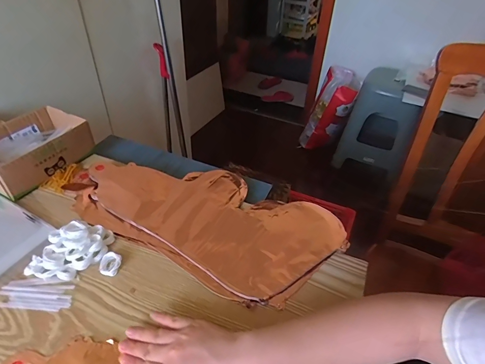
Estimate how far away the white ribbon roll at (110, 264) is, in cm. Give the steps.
Edges: (114, 252), (104, 275)
Actual size ≈ 3.5 cm
Size in pixels = √((114 − 104)² + (275 − 252)²) = 25 px
Focal length ≈ 320 px
Distance from the camera = focal length × actual size ÷ size in pixels = 320 × 3.5 ÷ 25 = 44.8 cm
